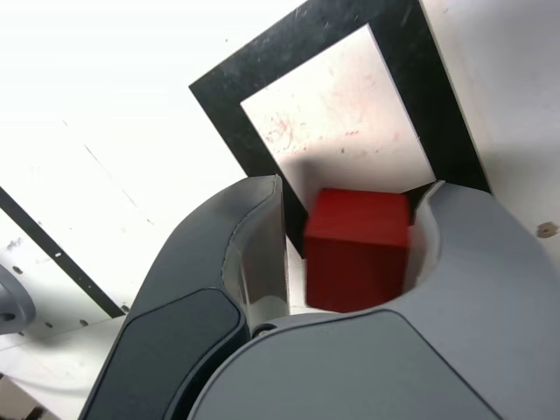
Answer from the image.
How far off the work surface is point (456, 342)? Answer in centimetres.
10.4 centimetres
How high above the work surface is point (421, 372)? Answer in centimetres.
11.1 centimetres
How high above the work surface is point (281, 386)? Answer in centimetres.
11.7 centimetres
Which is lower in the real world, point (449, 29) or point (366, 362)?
point (449, 29)
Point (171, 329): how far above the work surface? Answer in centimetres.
10.9 centimetres
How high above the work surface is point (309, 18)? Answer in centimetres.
0.0 centimetres
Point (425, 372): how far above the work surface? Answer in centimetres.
11.0 centimetres
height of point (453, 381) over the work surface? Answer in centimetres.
11.1 centimetres
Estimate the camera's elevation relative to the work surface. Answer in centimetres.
14.6 centimetres
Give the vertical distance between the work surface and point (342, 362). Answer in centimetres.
11.1 centimetres
